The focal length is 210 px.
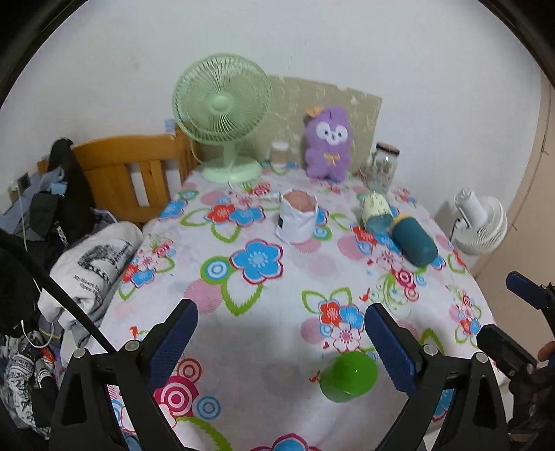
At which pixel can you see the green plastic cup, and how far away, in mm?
(348, 376), 168 mm

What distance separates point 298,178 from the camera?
22.95 inches

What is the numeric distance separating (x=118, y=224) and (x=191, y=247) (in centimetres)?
42.9

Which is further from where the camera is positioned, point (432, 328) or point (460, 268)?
point (460, 268)

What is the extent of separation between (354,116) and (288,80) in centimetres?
23.3

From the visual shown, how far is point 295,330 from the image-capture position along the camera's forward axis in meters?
0.253

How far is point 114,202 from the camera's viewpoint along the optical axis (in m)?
0.684

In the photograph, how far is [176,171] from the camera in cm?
65.2

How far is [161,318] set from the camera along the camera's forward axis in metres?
0.238

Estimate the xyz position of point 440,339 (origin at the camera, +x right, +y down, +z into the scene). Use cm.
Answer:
(25.1, 15.2, 23.7)

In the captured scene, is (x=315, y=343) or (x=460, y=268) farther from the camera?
(x=460, y=268)

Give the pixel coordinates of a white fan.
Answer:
[480,226]

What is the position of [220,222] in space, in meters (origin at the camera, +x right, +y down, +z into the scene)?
(-0.115, -0.039, 0.402)

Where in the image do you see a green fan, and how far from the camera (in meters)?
(222, 115), 0.373 meters

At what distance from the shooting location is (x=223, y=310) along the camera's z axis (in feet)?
0.865

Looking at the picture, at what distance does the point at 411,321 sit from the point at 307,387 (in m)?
0.188

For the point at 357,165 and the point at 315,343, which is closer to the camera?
the point at 315,343

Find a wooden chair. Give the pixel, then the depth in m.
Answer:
[132,170], 0.628 m

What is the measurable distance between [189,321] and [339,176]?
1.904 ft

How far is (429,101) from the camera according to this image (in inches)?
18.98

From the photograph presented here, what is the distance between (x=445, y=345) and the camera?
8.96 inches
